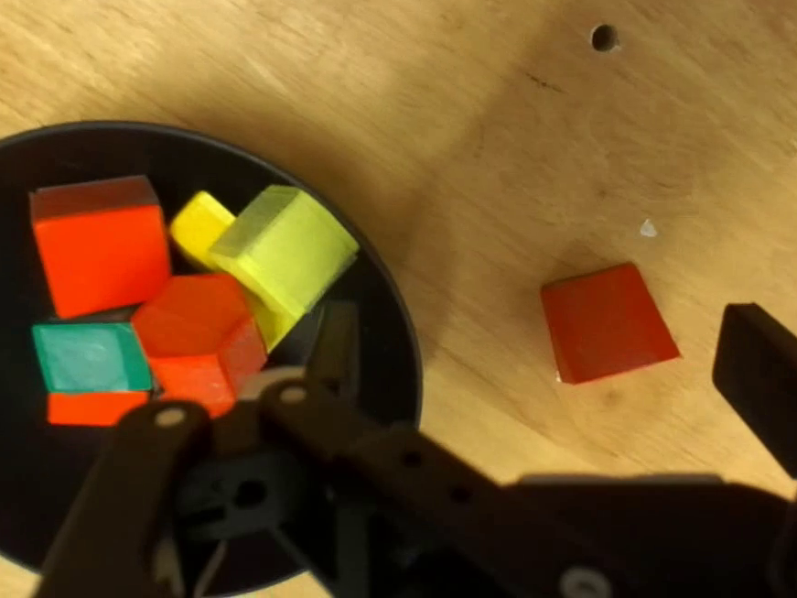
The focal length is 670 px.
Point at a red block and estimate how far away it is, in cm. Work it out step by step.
Position in the image: (606, 324)
Endpoints: (551, 337), (657, 309)
Size in the image = √((657 − 551)² + (337 − 309)²) = 110 px
Actual size ≈ 4.1 cm
Depth = focal length × actual size / size in the image = 670 × 4.1 / 110 = 25.0 cm
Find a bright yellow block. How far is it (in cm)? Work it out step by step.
Position in the image: (203, 221)
Endpoints: (184, 254), (224, 207)
Size in the image = √((224 − 184)² + (254 − 207)²) = 62 px
Actual size ≈ 2.2 cm
Depth = focal length × actual size / size in the image = 670 × 2.2 / 62 = 23.8 cm
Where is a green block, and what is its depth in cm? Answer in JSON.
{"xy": [93, 361], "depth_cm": 22.8}
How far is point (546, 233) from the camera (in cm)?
26.7
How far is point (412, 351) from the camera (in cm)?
21.6
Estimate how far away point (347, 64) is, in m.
0.240
